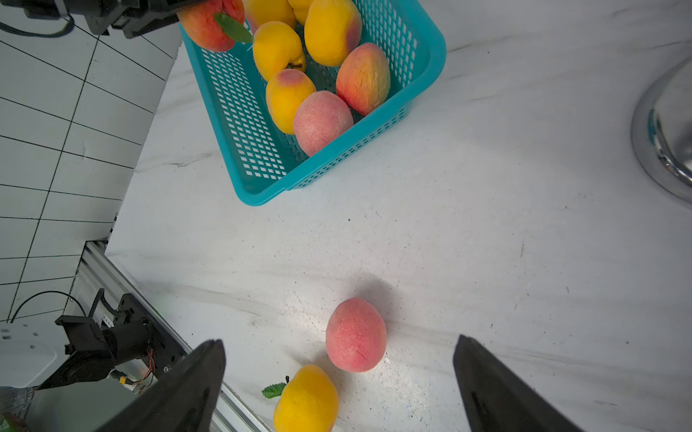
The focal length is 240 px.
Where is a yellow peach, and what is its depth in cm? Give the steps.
Pixel: (306, 400)
Endpoints: (273, 414), (336, 392)
Size in pixels = √((336 − 273)² + (414 − 392)²) = 67 px
True size ≈ 7.7 cm
Depth = focal length × true size / size in pixels = 240 × 7.7 / 67 = 27.6 cm
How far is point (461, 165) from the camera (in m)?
0.30
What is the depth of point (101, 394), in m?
0.51
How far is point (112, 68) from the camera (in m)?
0.52
